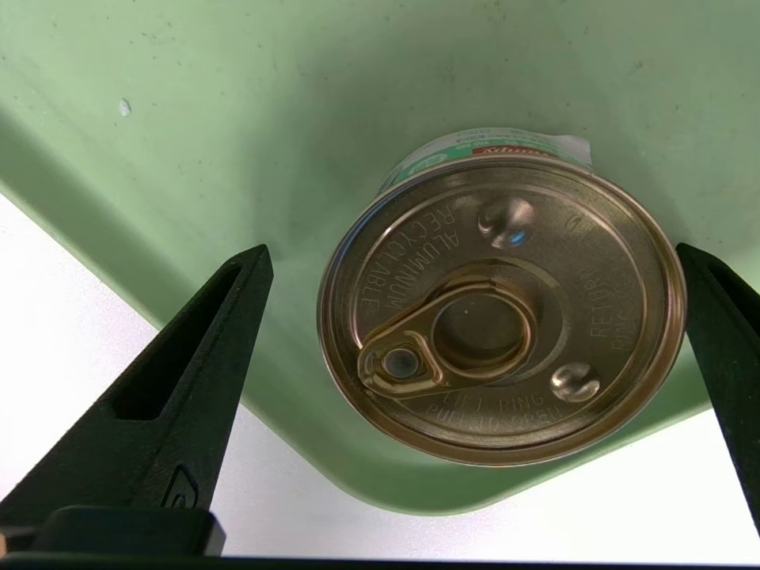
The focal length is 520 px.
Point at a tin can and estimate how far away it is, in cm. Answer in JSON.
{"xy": [500, 317], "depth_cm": 9.2}
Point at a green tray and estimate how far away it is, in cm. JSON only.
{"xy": [743, 104], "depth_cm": 10.1}
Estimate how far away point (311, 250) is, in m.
0.123
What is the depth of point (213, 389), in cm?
8.5
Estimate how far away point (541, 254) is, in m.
0.090
